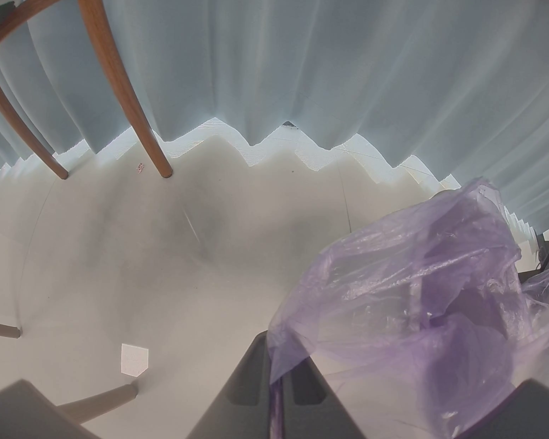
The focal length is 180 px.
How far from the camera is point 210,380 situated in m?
0.219

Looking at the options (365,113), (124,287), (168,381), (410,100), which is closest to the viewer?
(168,381)

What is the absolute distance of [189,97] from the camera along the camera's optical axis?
1.134 ft

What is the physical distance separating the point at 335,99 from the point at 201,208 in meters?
0.353

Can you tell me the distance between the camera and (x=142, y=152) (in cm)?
40.1

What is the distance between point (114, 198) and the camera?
0.337m

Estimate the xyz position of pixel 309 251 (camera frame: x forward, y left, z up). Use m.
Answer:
(0.341, -0.067, -0.060)

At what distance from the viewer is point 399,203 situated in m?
0.443

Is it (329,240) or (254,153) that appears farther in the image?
(254,153)

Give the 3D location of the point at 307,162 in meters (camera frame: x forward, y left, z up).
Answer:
(0.444, -0.080, 0.140)

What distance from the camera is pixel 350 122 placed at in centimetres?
39.7

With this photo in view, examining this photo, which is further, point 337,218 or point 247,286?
point 337,218

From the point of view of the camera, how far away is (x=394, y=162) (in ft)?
1.517

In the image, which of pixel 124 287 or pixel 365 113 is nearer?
pixel 124 287

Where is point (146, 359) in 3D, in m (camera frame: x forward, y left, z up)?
(0.216, 0.219, -0.231)

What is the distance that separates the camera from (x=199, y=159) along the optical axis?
405 millimetres

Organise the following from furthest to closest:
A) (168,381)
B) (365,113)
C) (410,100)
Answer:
(365,113) → (410,100) → (168,381)

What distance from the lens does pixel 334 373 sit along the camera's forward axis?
217mm

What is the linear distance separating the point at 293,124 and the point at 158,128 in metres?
0.326

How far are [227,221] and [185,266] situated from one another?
11.4 cm

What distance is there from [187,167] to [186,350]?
36.7 cm

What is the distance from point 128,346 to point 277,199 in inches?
15.76

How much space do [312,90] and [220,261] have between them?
0.403 meters
